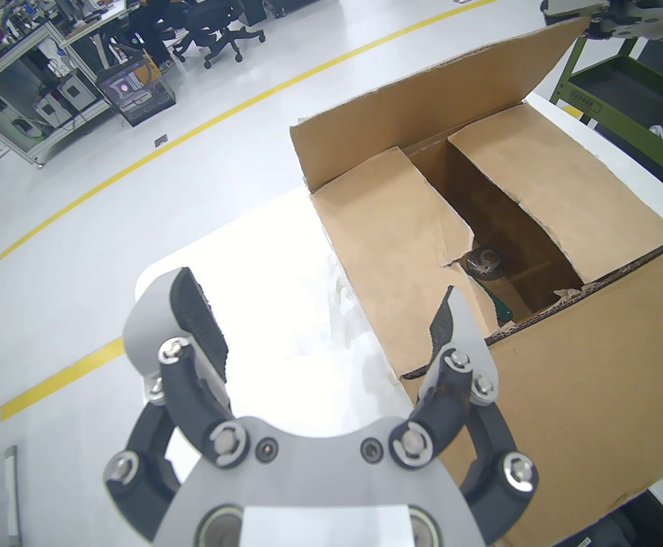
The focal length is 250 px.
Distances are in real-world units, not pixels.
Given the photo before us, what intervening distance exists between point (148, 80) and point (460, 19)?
271.1cm

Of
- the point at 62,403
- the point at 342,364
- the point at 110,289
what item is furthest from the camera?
the point at 110,289

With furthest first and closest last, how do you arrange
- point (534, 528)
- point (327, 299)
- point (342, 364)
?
point (327, 299) > point (342, 364) > point (534, 528)

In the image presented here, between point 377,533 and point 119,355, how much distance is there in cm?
155.5

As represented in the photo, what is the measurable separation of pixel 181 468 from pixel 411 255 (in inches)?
17.69

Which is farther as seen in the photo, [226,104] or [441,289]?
[226,104]

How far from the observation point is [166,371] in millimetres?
75

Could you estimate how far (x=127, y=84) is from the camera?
1.973m

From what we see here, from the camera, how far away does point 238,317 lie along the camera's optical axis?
1.456ft

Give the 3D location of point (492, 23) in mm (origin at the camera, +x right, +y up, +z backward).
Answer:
(1371, 2040, -1778)

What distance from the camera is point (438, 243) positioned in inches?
9.71

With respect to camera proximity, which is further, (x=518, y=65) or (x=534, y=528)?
(x=518, y=65)

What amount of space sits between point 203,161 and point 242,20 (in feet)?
7.429

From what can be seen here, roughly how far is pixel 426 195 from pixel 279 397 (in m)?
0.341

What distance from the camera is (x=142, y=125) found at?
213.6 cm

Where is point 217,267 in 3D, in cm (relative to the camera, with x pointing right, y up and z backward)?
(-21.3, 1.9, -50.2)

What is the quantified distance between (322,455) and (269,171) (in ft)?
5.381

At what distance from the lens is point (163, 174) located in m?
1.737

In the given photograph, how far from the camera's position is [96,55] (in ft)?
6.256

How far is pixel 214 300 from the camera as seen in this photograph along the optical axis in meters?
0.472

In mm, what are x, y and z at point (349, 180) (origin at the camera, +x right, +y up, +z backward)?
(34, 117, -300)

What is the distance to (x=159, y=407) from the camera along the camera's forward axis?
7.6 cm
